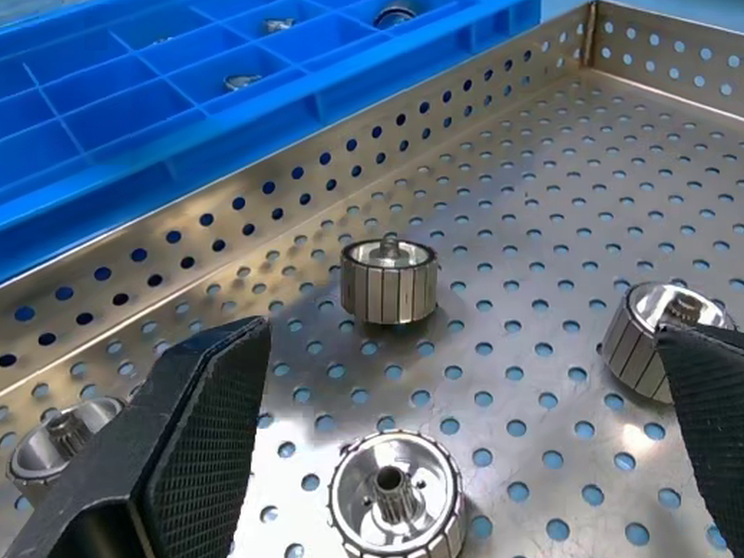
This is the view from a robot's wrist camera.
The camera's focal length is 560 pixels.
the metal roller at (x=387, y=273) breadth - 34 mm.
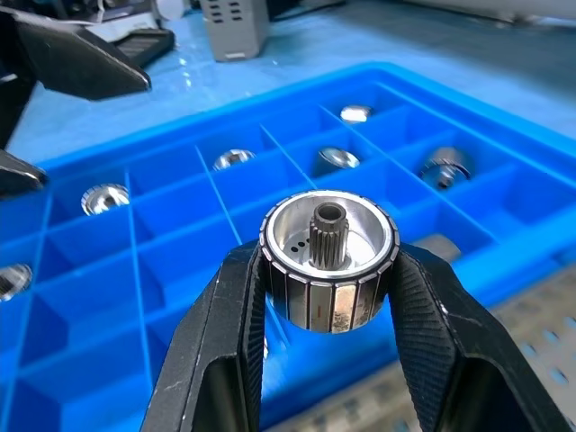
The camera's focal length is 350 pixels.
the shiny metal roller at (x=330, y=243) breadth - 32 mm.
